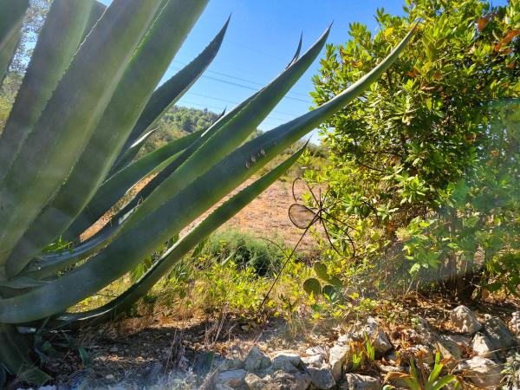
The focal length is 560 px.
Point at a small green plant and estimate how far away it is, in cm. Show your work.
Pixel: (327, 279)
Edge pixels: (313, 269), (340, 296)
Size in the image = √((340 − 313)² + (296 − 269)²) = 38 px
True size ≈ 19.6 cm
Distance from the camera = focal length × true size / size in the image = 560 × 19.6 / 38 = 288.8 cm
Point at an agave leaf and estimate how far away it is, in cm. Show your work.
Pixel: (178, 250)
Edge pixels: (60, 327), (302, 150)
Size in the image = √((302 − 60)² + (327 − 150)²) = 300 px
True size ≈ 120.1 cm
Distance from the camera = focal length × true size / size in the image = 560 × 120.1 / 300 = 224.2 cm
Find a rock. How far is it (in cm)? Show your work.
Pixel: (482, 372)
Edge pixels: (458, 365), (501, 379)
Size in the image = √((501 − 458)² + (379 − 365)²) = 45 px
True size ≈ 18.4 cm
Distance from the camera = focal length × true size / size in the image = 560 × 18.4 / 45 = 229.0 cm
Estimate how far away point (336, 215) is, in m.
3.187
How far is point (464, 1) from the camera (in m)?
2.810
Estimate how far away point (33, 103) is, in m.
1.957
